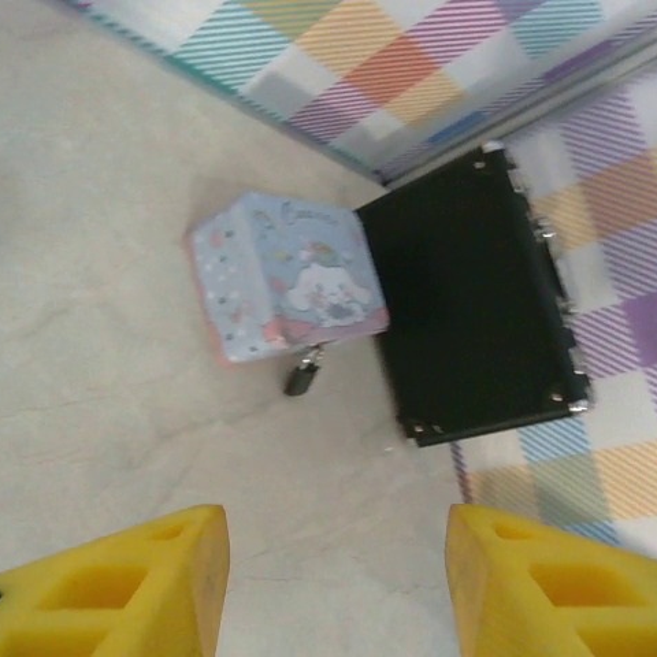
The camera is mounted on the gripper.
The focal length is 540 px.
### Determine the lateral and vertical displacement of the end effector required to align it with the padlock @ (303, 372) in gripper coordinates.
left by 1.1 in, down by 7.1 in

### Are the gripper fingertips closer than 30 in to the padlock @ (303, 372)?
yes

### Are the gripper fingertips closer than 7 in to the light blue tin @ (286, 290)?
no

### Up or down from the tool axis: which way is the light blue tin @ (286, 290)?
down

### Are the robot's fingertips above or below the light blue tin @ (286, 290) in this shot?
below

